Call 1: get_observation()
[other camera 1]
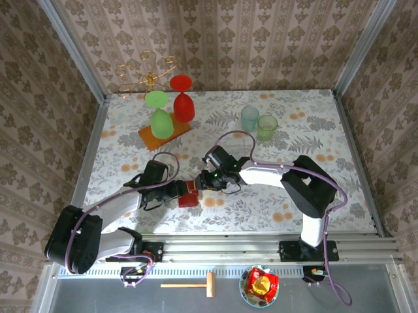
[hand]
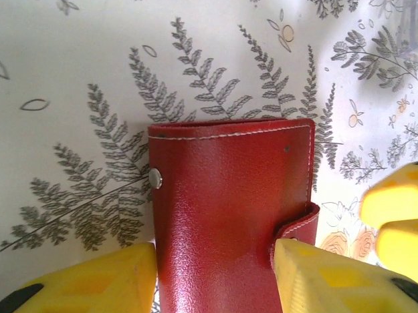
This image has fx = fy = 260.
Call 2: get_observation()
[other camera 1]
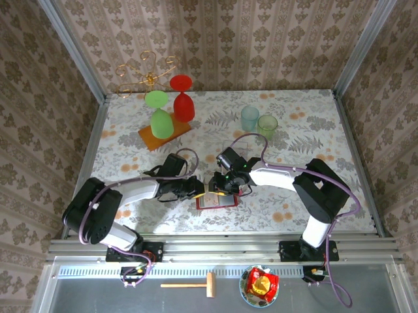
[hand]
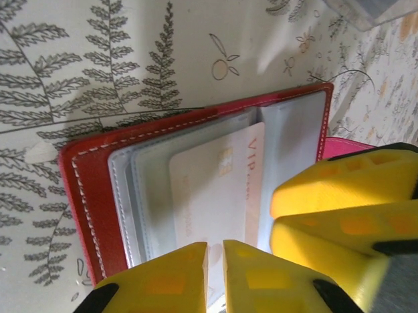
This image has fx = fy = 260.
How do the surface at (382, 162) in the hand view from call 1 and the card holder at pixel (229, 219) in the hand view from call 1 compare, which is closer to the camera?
card holder at pixel (229, 219) in the hand view from call 1
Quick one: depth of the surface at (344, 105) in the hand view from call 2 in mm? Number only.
203
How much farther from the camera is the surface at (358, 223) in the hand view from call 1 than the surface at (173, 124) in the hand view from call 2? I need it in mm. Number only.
90
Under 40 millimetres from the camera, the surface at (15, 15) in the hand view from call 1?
no
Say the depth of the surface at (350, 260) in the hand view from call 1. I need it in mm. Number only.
72
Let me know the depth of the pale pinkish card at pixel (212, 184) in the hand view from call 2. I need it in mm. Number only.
108
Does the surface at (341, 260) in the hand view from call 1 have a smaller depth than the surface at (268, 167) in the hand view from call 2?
yes
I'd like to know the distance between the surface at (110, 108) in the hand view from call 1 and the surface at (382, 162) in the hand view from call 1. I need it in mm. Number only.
188
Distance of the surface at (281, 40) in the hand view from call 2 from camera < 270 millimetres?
yes
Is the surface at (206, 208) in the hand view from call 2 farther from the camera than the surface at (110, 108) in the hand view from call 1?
yes
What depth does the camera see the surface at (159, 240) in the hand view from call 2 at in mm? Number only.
97
